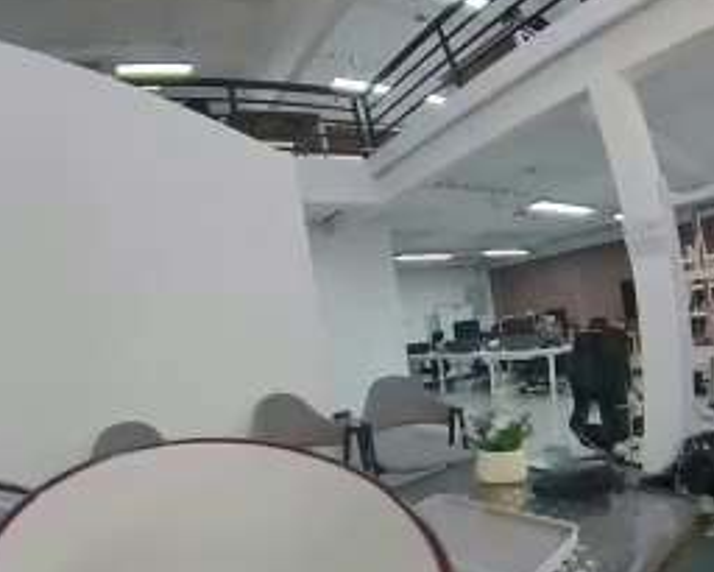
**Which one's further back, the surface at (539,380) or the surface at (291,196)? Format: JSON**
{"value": "surface at (539,380)"}

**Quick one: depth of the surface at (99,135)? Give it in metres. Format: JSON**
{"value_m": 1.66}

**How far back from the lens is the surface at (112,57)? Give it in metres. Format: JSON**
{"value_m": 5.80}

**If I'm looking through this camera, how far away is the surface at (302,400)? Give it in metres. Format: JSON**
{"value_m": 2.00}

